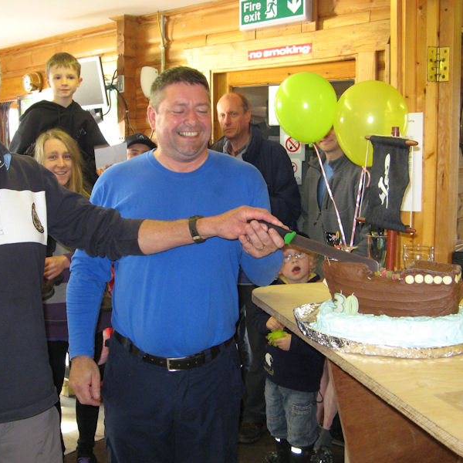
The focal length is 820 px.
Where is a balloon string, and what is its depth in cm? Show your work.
Position in the image: (331, 197)
Endpoints: (314, 143), (347, 249)
Apparent span = sqrt((347 - 314)^2 + (249 - 143)^2) = 111 px
True span ≈ 30.8 cm
Depth = focal length * true span / apparent span = 820 * 30.8 / 111 = 227.5 cm
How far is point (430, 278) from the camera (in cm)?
190.9
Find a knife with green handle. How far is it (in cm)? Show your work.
Position in the image: (322, 248)
Endpoints: (260, 221), (377, 268)
Apparent span = sqrt((377 - 260)^2 + (268 - 221)^2) = 126 px
True span ≈ 29.6 cm
Depth = focal length * true span / apparent span = 820 * 29.6 / 126 = 192.6 cm
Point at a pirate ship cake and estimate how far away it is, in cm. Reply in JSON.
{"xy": [399, 288], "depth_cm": 192.7}
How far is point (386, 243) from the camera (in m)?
2.178
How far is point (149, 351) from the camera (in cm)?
200.8
